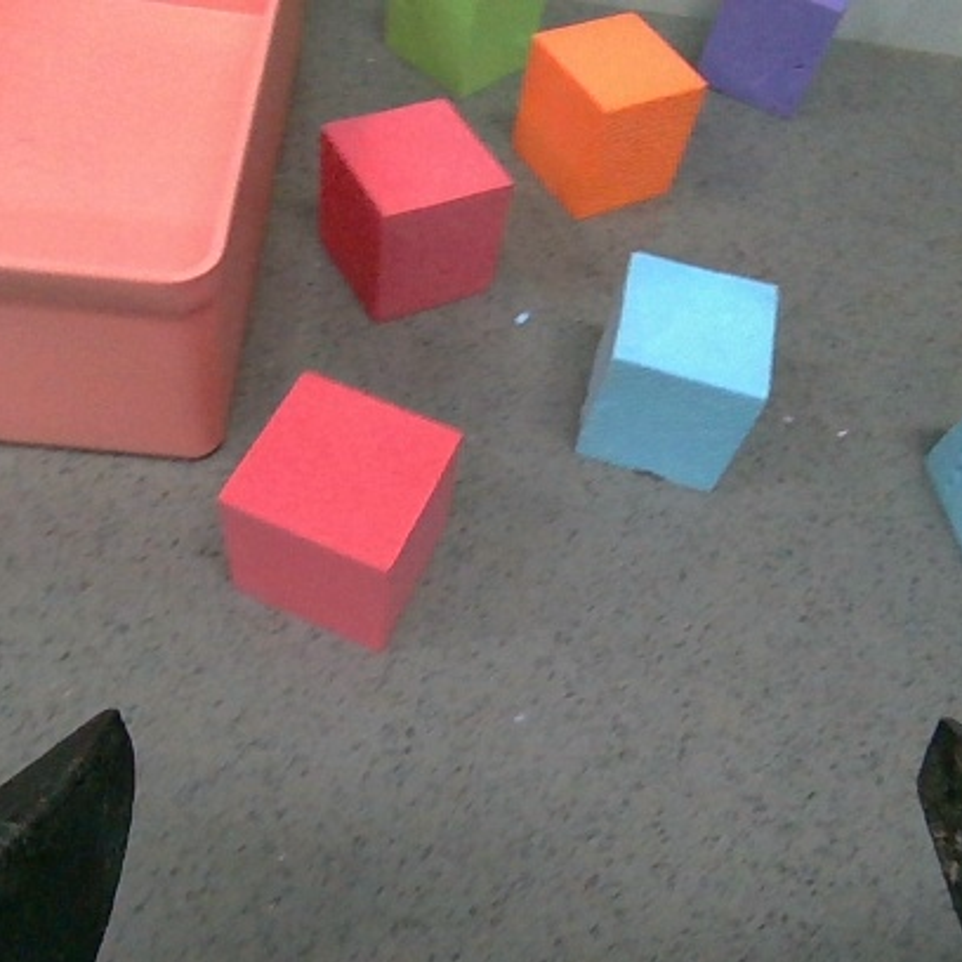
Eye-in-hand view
<question>How far are the pincers' tips from the red cube located at x=335, y=496? Use cm. Just the number.</question>
<answer>20</answer>
